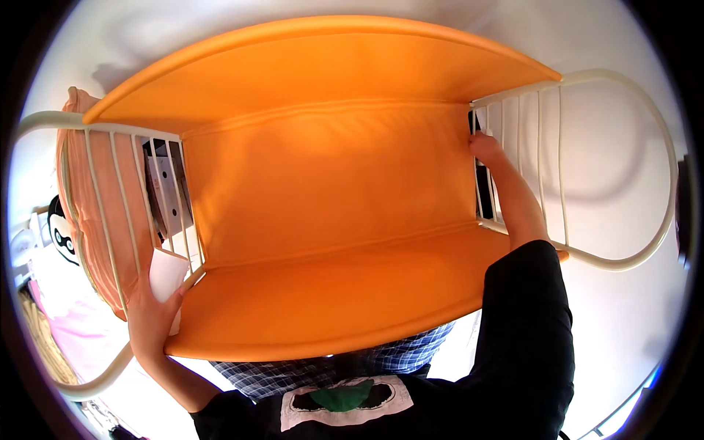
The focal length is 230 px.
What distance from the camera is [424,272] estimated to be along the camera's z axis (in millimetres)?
314

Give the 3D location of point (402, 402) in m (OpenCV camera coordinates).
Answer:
(0.057, 0.213, 0.179)

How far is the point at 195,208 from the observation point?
445mm

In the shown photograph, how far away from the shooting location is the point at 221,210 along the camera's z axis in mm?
457

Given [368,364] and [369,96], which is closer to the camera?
[368,364]

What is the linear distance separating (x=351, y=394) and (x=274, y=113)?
0.532 meters

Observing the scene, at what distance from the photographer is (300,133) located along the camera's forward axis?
461mm

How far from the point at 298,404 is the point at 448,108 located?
0.668 m

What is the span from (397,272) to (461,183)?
344 mm

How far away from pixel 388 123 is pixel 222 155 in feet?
1.264

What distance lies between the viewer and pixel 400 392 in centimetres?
19.7

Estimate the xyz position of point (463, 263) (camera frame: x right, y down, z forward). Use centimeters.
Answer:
(17.6, 8.2, 31.6)

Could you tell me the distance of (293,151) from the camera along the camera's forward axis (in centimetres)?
47.2

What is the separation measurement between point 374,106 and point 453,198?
0.989ft

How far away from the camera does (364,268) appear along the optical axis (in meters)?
0.361

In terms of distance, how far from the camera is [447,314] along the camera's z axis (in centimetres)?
24.2

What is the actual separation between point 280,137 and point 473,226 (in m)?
0.542

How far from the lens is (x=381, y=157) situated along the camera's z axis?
507mm

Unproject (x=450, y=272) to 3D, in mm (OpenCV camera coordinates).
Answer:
(146, 89, 301)
